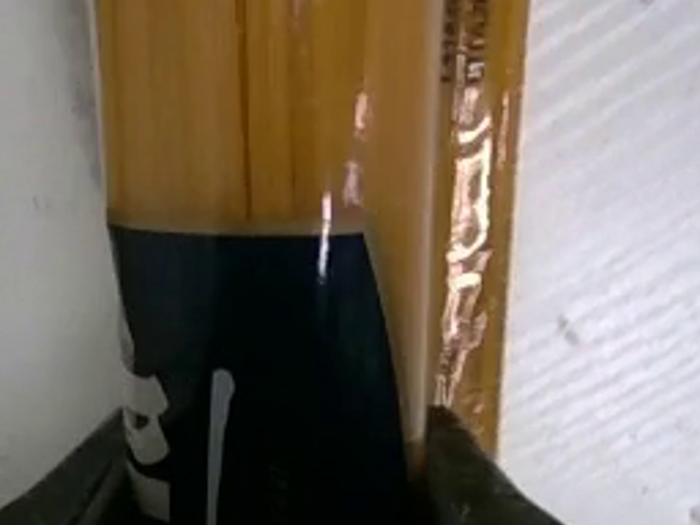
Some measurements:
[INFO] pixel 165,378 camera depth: 4 inches.
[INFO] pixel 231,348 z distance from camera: 4 inches.
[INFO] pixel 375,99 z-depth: 4 inches.
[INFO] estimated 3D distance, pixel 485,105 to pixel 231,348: 2 inches.
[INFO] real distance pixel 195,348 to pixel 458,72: 2 inches.
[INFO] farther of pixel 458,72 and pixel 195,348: Pixel 458,72.
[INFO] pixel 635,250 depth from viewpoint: 6 inches.
